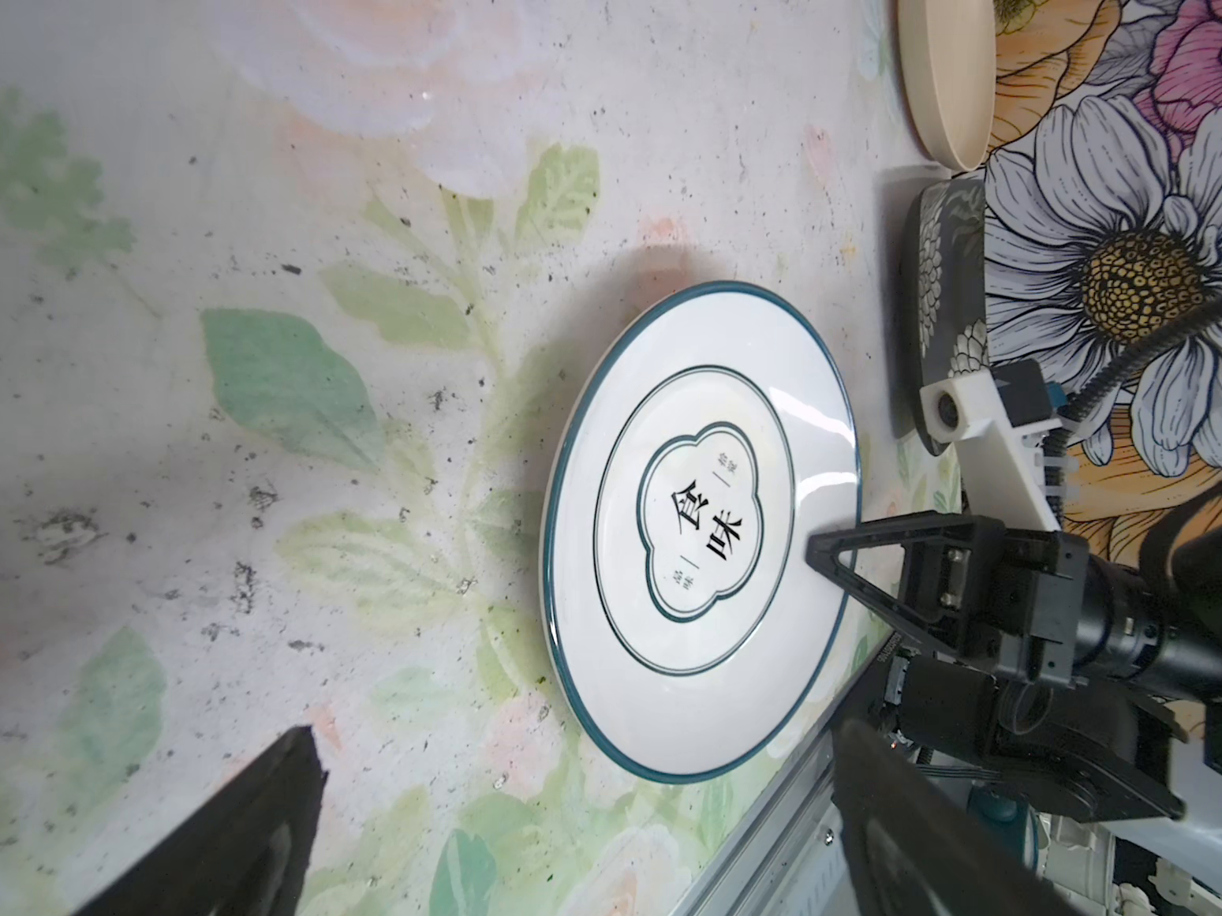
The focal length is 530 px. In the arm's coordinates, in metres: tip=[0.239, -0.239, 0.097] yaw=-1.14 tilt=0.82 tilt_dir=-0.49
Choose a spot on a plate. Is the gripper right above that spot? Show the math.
Plate: pixel (707, 451)
Spot straight below the gripper: (387, 636)
Error right in the picture ≈ 0.143 m
Error up in the picture ≈ 0.052 m
Picture right, in the arm's axes = (cos(yaw), sin(yaw)) = (cos(-1.14), sin(-1.14)) = (0.418, -0.909)
Picture up, in the arm's axes = (-sin(yaw), cos(yaw)) = (0.909, 0.418)
Move = error right × picture right + error up × picture up = 0.143 × (0.418, -0.909) + 0.052 × (0.909, 0.418) = (0.107, -0.108) m
Goal = tip + move = (0.239, -0.239) + (0.107, -0.108) = (0.346, -0.347) m
Length of the move = √(0.107² + (-0.108)²) = 0.152 m
Lined up (within 0.02 m)? 0.152 ≥ 0.02, so no
